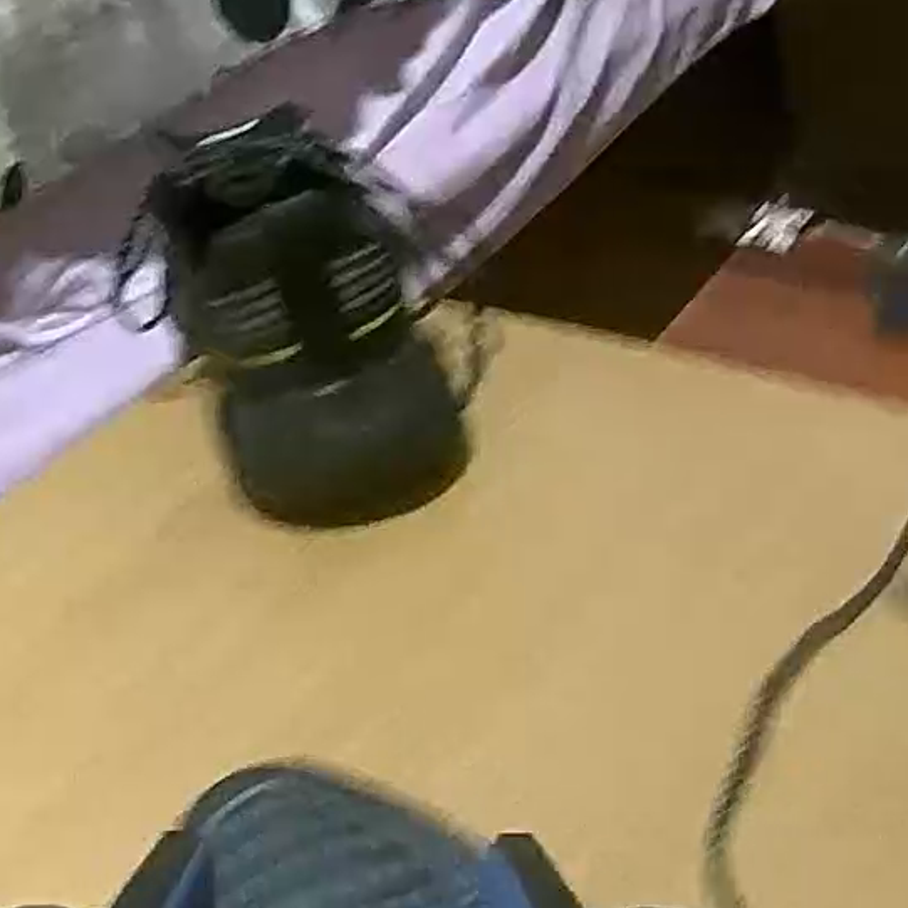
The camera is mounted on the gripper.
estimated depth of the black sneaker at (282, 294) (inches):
16.4
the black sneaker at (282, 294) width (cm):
8.7
